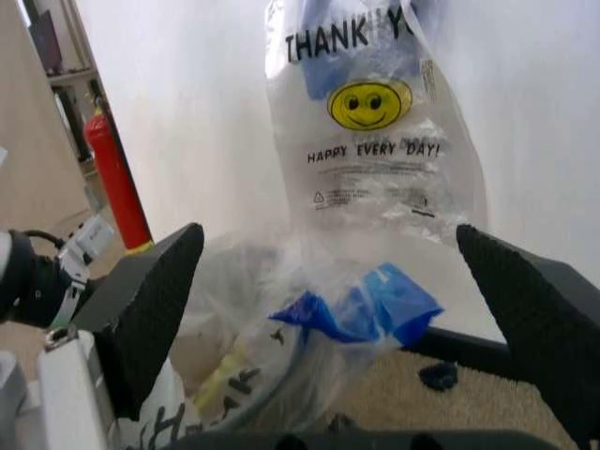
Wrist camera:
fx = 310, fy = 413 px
Camera-to-point at x=108, y=299 range? Answer in centimeters. The distance from the camera to the point at x=108, y=299 is 7.7 cm.
Camera-to-point at x=559, y=228 range? Answer in centimeters. The distance from the camera to the point at x=559, y=228 is 39.2 cm.
Camera-to-point at x=158, y=216 range? Answer in centimeters. The distance from the camera to the point at x=158, y=216 is 93.7 cm.
Camera-to-point at x=537, y=315 range? Answer in centimeters. The distance from the camera to the point at x=537, y=315 is 8.2 cm.
